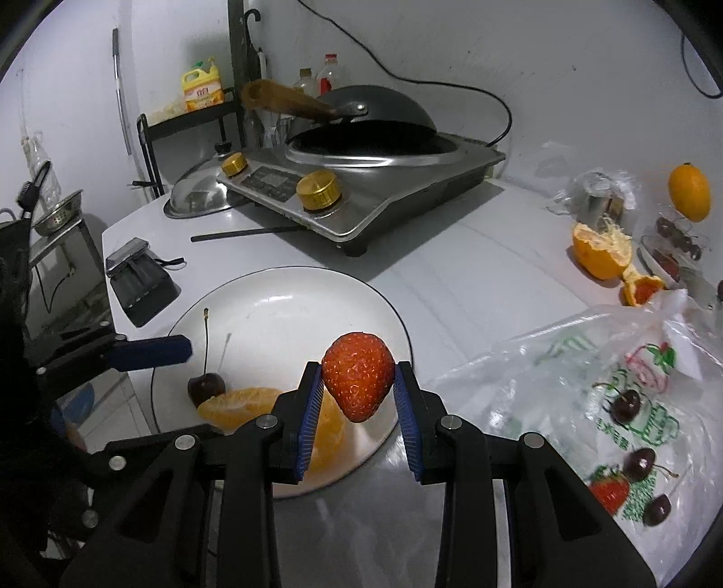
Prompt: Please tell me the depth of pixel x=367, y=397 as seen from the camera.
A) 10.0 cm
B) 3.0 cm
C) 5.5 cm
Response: A

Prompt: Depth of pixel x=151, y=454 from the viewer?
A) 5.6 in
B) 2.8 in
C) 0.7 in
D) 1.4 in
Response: B

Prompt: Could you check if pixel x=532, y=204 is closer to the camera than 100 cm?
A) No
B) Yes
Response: B

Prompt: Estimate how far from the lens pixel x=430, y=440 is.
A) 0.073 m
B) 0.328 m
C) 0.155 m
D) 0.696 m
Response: A

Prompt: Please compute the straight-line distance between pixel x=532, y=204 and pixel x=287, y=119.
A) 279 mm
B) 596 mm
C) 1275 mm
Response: B

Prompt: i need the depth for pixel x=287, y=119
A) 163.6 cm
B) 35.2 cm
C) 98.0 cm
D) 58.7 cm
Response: D

